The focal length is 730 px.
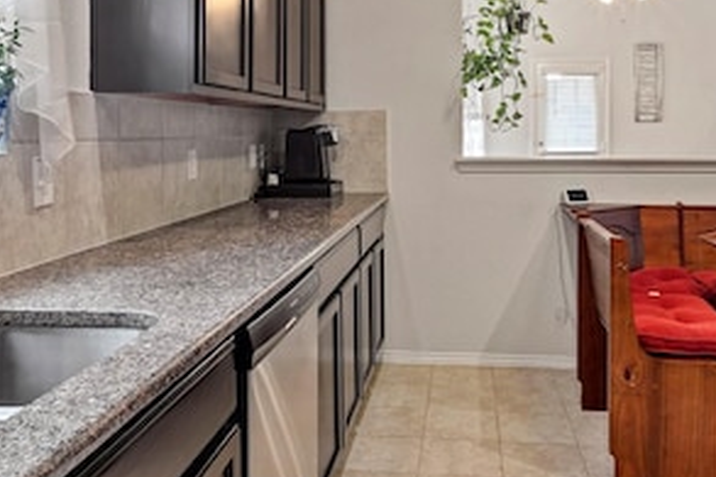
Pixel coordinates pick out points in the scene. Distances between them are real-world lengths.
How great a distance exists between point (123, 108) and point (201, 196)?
2.38 feet

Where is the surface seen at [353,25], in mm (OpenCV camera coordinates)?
(-27, -1151, 3810)

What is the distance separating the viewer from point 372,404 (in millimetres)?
3455

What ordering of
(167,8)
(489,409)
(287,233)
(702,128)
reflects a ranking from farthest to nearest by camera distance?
(702,128)
(489,409)
(287,233)
(167,8)

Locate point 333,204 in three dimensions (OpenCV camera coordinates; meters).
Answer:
(-0.11, -0.17, 3.35)

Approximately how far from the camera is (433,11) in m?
3.75

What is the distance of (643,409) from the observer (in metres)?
2.64

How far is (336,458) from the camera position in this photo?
8.49 feet

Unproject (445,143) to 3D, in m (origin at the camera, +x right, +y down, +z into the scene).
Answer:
(0.47, -0.52, 3.84)

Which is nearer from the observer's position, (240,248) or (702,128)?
(240,248)

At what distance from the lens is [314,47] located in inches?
139

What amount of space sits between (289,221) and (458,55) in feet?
5.25

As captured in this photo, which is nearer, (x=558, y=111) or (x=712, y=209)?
(x=712, y=209)

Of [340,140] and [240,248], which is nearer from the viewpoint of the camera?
[240,248]

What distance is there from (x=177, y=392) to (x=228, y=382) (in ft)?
0.85

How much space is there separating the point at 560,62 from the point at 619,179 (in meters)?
4.21

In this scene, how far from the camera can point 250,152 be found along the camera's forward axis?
11.7ft

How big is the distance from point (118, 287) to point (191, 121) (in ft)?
4.40

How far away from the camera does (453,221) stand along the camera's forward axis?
3.91 m

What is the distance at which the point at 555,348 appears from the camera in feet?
13.0

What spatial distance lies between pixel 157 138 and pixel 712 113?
21.6 feet

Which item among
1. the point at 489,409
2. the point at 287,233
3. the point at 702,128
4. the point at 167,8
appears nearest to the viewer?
the point at 167,8

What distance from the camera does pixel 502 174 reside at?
3.84 meters
